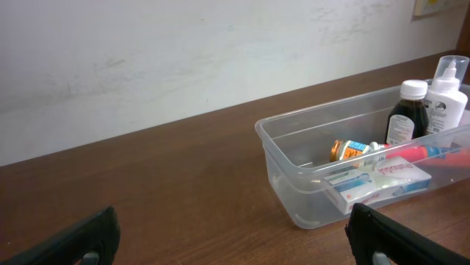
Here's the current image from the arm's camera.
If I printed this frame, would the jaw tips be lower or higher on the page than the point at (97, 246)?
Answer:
higher
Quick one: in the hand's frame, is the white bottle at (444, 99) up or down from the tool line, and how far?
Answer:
1.2 in down
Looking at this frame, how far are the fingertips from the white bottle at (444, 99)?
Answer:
15.1 in
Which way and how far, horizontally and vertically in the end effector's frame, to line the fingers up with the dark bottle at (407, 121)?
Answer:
10.1 in right / 2.7 in down
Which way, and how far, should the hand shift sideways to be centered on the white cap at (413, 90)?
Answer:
10.0 in right
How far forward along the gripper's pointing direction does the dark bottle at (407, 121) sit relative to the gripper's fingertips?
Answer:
10.0 in
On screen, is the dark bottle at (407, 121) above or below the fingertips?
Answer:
above
